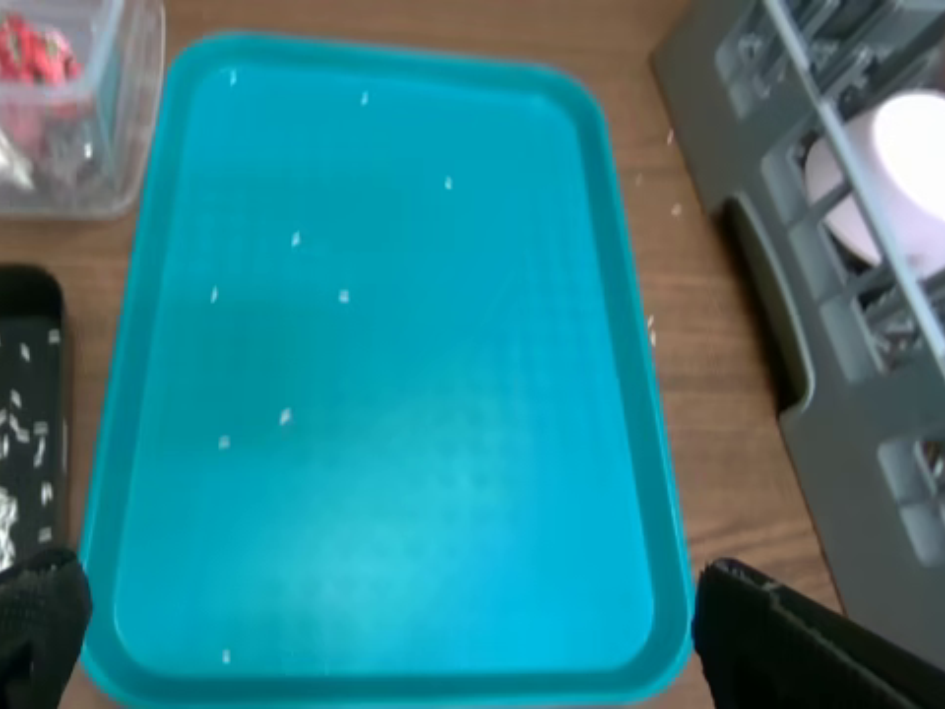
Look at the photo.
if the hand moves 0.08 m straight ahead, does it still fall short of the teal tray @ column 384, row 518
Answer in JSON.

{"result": true}

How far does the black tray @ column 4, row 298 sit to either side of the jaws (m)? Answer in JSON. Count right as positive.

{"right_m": -0.205}

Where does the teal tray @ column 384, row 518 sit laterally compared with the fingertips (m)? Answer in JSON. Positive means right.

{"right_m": -0.004}

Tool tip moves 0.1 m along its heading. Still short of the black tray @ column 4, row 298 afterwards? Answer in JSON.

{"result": true}

